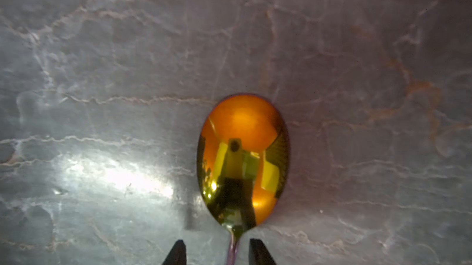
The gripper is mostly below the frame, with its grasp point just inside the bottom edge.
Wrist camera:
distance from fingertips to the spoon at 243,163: 4.6 centimeters
